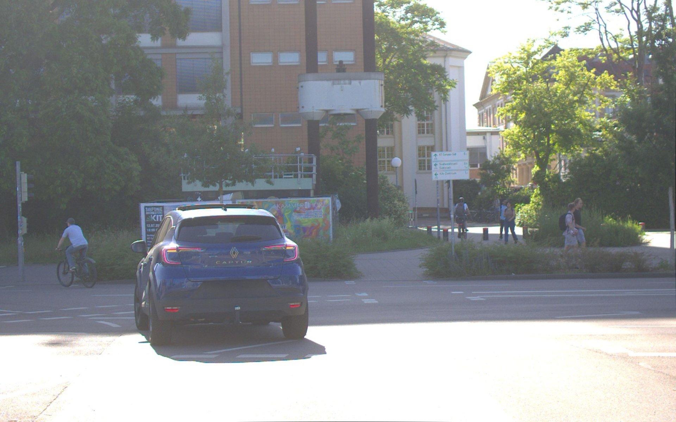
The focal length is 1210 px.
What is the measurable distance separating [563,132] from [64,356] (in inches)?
2286

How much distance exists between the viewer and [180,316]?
12.8m

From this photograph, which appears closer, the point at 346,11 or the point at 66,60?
the point at 66,60

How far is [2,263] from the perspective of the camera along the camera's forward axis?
41.7 m

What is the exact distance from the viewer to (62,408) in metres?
9.15

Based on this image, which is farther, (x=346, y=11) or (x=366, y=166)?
(x=346, y=11)

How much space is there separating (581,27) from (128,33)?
25884mm

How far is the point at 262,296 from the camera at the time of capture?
12.9 meters

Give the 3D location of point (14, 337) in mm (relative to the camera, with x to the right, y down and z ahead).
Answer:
(-4118, 1666, 15465)

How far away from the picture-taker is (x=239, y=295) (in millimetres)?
13007

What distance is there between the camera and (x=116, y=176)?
45.1m

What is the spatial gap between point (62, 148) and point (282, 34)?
28.3 meters

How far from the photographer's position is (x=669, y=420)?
8251 mm

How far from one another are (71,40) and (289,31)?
26.1m

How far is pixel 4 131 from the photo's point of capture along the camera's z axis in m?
42.5

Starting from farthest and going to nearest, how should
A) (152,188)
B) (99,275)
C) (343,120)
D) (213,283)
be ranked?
(343,120) > (152,188) > (99,275) > (213,283)

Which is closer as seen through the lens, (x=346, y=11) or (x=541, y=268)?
(x=541, y=268)

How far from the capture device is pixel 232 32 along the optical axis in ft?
235

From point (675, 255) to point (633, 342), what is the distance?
25.0 meters

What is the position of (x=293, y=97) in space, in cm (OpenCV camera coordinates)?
(-252, -644, 7133)

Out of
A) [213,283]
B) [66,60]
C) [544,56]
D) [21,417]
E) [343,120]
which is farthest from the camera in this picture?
[544,56]

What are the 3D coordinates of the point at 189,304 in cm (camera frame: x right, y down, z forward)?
(-156, 103, 1287)

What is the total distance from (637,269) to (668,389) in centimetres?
2260
